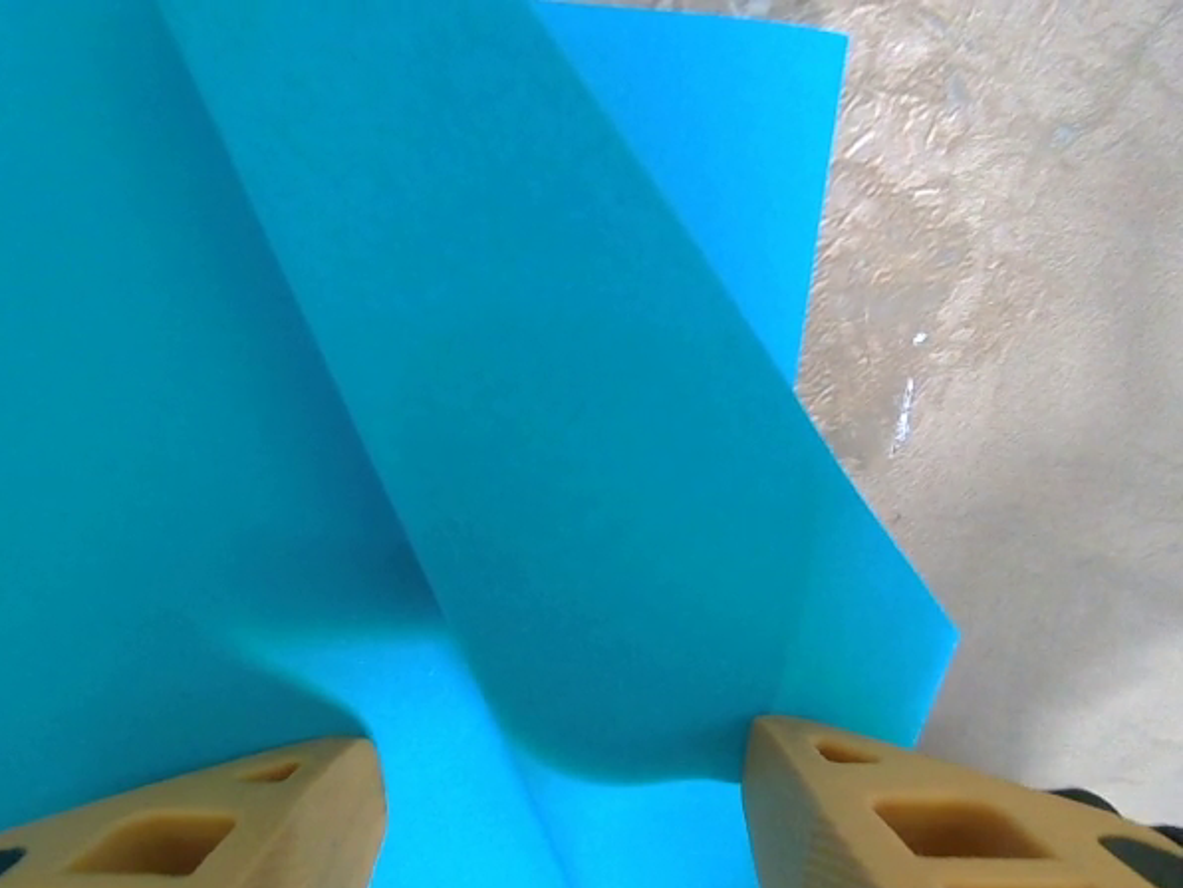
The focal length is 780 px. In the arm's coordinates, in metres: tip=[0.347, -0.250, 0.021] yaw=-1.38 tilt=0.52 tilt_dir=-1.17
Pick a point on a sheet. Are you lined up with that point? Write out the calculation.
Sheet: at (411, 398)
Spot straight below the gripper: (533, 738)
Error right in the image ≈ -0.013 m
Error up in the image ≈ 0.044 m
Image right, in the arm's axes = (cos(yaw), sin(yaw)) = (cos(-1.38), sin(-1.38)) = (0.190, -0.982)
Image up, in the arm's axes = (-sin(yaw), cos(yaw)) = (0.982, 0.190)
Move = error right · image right + error up · image up = -0.013 · (0.190, -0.982) + 0.044 · (0.982, 0.190) = (0.041, 0.021) m
Goal = tip + move = (0.347, -0.250) + (0.041, 0.021) = (0.388, -0.229) m
Length of the move = √(0.041² + 0.021²) = 0.046 m
Lined up (within 0.02 m)? 0.046 ≥ 0.02, so no
